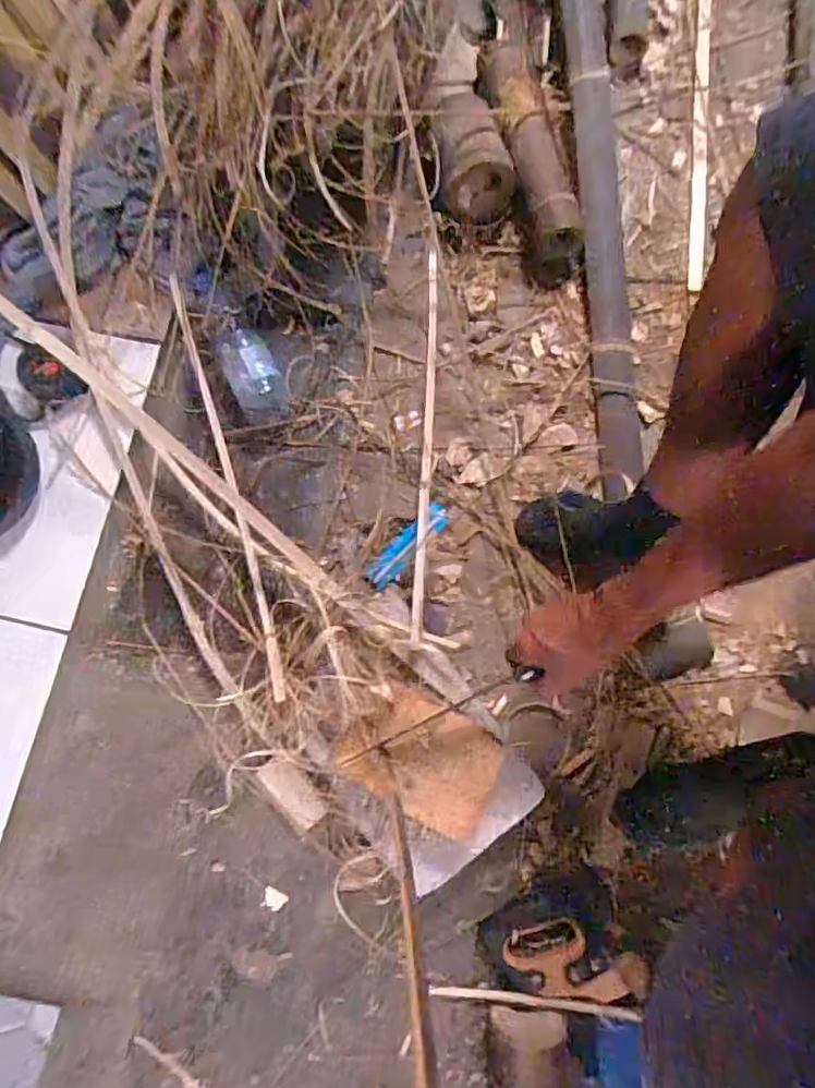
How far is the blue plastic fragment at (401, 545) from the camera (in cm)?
84.0
